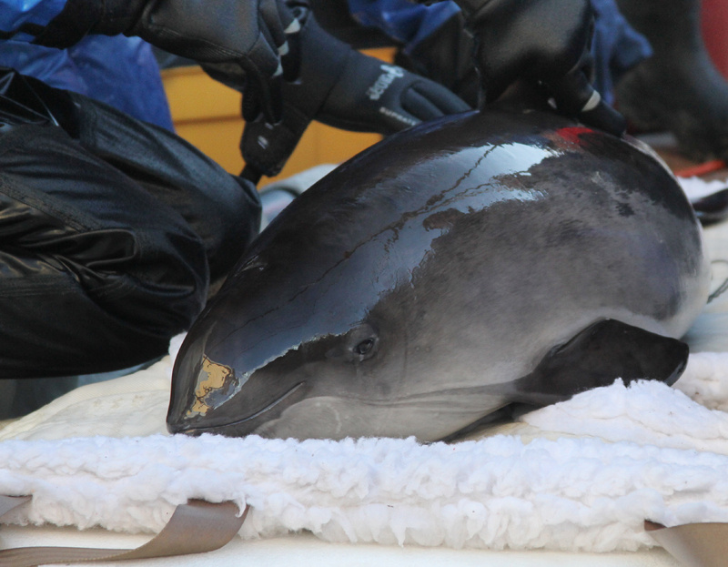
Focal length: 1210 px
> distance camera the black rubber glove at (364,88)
Roughly 128.0 cm
